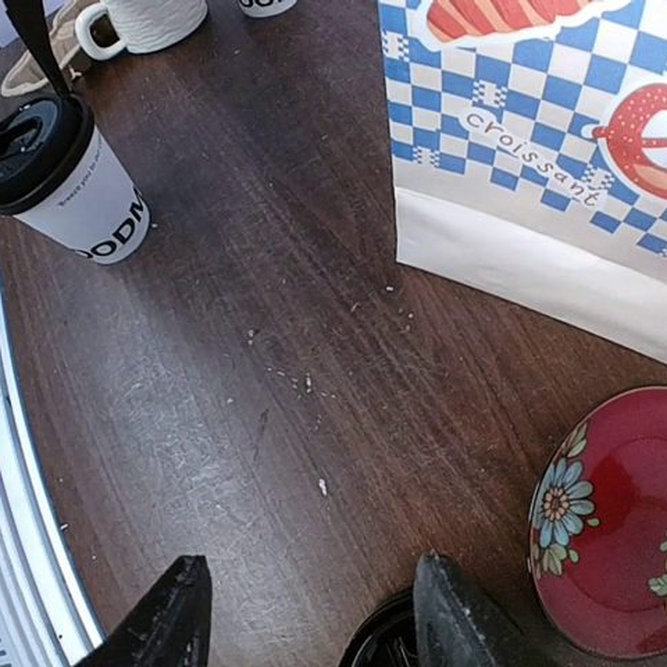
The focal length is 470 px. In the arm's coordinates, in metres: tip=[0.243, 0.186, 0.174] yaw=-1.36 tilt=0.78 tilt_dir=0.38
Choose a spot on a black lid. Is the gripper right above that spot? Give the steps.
Black lid: at (34, 149)
Spot straight below the gripper: (363, 530)
Gap right in the image: about -0.163 m
Gap up in the image: about 0.196 m
Image right, in the arm's axes = (cos(yaw), sin(yaw)) = (cos(-1.36), sin(-1.36)) = (0.209, -0.978)
Image up, in the arm's axes = (-sin(yaw), cos(yaw)) = (0.978, 0.209)
Move = gap right * image right + gap up * image up = -0.163 * (0.209, -0.978) + 0.196 * (0.978, 0.209) = (0.158, 0.200) m
New position = tip + move = (0.243, 0.186) + (0.158, 0.200) = (0.401, 0.386) m
Distance to move = sqrt(0.158^2 + 0.200^2) = 0.255 m
Lined up (within 0.02 m)? 0.255 >= 0.02, so no
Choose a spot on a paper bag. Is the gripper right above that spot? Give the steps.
Paper bag: at (567, 131)
Spot straight below the gripper: (363, 530)
Gap right in the image: about 0.090 m
Gap up in the image: about 0.129 m
Image right, in the arm's axes = (cos(yaw), sin(yaw)) = (cos(-1.36), sin(-1.36)) = (0.209, -0.978)
Image up, in the arm's axes = (-sin(yaw), cos(yaw)) = (0.978, 0.209)
Move = gap right * image right + gap up * image up = 0.090 * (0.209, -0.978) + 0.129 * (0.978, 0.209) = (0.145, -0.061) m
New position = tip + move = (0.243, 0.186) + (0.145, -0.061) = (0.388, 0.125) m
Distance to move = sqrt(0.145^2 + (-0.061)^2) = 0.157 m
Lined up (within 0.02 m)? 0.157 >= 0.02, so no
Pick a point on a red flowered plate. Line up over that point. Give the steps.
Red flowered plate: at (635, 534)
Spot straight below the gripper: (363, 530)
Gap right in the image: about 0.159 m
Gap up in the image: about -0.022 m
Image right, in the arm's axes = (cos(yaw), sin(yaw)) = (cos(-1.36), sin(-1.36)) = (0.209, -0.978)
Image up, in the arm's axes = (-sin(yaw), cos(yaw)) = (0.978, 0.209)
Move = gap right * image right + gap up * image up = 0.159 * (0.209, -0.978) + (-0.022) * (0.978, 0.209) = (0.012, -0.160) m
New position = tip + move = (0.243, 0.186) + (0.012, -0.160) = (0.255, 0.026) m
Distance to move = sqrt(0.012^2 + (-0.160)^2) = 0.160 m
Lined up already (within 0.02 m)? 0.160 >= 0.02, so no
